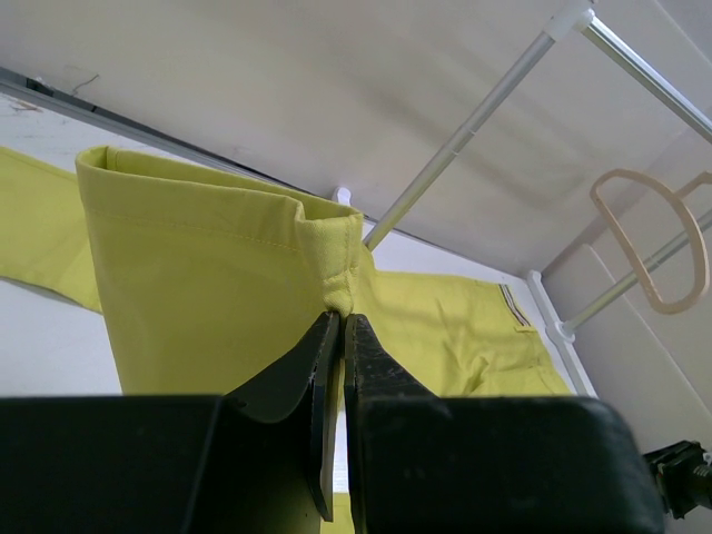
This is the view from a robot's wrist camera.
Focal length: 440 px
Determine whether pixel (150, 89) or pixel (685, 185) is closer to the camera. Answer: In the comparison between pixel (150, 89) and pixel (685, 185), the closer to the camera is pixel (150, 89).
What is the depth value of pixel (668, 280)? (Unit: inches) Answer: Pixel (668, 280) lies at roughly 33.5 inches from the camera.
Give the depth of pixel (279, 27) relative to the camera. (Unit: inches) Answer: From the look of it, pixel (279, 27) is 24.2 inches from the camera.
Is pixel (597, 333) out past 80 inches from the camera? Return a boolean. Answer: False
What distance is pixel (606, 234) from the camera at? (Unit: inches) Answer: The depth of pixel (606, 234) is 39.6 inches.
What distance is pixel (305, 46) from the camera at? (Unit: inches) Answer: From the viewpoint of this photo, pixel (305, 46) is 25.1 inches away.
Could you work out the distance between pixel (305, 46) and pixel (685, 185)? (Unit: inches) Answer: The direct distance between pixel (305, 46) and pixel (685, 185) works out to 28.1 inches.
